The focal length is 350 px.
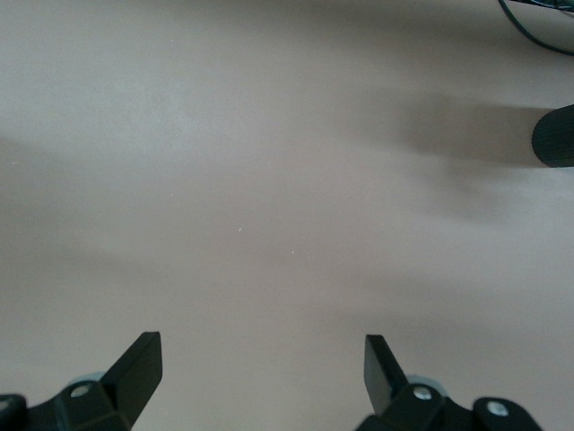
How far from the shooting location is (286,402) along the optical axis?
24.60 inches

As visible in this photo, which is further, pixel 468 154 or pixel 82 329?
pixel 82 329

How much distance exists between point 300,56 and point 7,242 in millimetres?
604

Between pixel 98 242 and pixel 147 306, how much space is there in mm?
141

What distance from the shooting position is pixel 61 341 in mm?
625

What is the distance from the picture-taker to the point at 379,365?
0.400ft

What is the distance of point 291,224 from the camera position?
1.939 feet

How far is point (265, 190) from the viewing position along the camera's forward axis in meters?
0.59

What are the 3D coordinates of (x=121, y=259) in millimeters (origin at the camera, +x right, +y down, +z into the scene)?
(-295, 76, 606)

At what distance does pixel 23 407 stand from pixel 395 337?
585 mm

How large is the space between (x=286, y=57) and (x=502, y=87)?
0.35m

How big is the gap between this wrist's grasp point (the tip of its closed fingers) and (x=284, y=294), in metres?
0.45

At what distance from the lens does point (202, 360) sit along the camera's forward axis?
62.1 cm

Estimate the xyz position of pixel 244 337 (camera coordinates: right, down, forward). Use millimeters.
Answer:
(-80, 213, 615)

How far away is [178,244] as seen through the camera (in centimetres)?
60.1

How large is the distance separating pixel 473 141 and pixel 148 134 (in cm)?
54.2

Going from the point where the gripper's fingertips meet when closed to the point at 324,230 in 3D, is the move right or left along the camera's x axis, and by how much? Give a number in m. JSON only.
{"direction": "right", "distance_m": 0.070}

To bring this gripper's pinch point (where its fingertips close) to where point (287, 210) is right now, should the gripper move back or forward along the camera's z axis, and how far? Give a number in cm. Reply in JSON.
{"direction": "forward", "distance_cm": 42.5}

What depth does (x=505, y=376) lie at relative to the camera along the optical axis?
1.992 ft

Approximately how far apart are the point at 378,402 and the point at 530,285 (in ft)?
1.98

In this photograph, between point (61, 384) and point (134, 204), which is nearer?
point (134, 204)

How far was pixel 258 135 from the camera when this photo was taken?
1.894 feet

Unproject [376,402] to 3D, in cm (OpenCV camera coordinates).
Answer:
(3.2, 6.9, 12.8)

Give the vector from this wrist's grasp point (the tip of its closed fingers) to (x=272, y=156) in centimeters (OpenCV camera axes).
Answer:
(-1.8, -16.0, 41.7)

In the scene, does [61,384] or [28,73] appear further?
[61,384]
